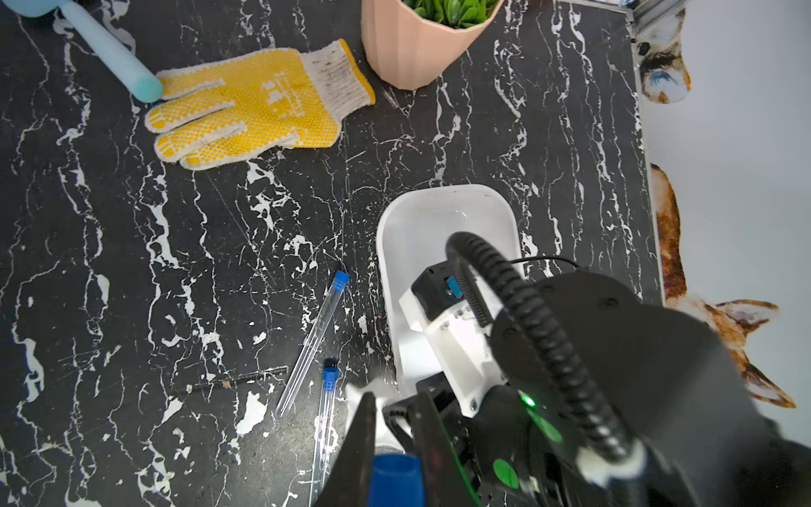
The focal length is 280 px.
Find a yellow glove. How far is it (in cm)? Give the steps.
Pixel: (266, 99)
Edges: (146, 125), (369, 84)
Apparent size = sqrt((369 - 146)^2 + (125 - 84)^2) = 227 px
True size: about 23.2 cm
Distance from the camera = focal length * true size / apparent size = 280 * 23.2 / 227 = 28.6 cm
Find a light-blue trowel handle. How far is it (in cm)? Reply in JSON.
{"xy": [133, 74], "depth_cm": 25.8}
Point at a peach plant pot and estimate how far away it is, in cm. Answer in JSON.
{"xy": [412, 46], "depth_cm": 27.2}
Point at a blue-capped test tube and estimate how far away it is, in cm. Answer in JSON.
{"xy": [339, 282], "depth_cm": 31.8}
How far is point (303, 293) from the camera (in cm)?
32.0
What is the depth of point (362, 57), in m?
0.351
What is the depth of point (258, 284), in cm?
30.8
